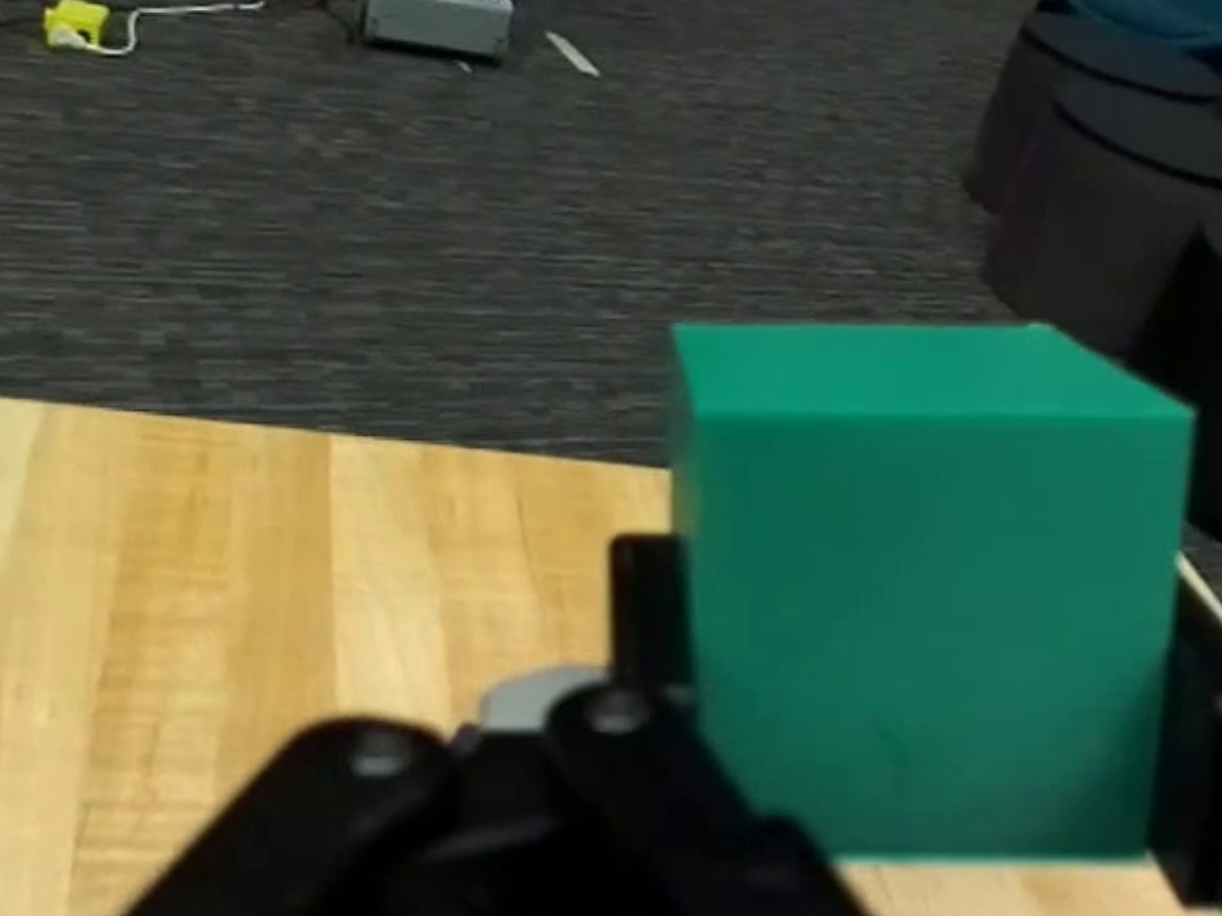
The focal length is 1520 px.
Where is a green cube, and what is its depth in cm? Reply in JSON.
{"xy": [931, 633], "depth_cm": 14.0}
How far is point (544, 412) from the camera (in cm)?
213.0
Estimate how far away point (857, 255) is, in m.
2.856
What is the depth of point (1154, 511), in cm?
13.9
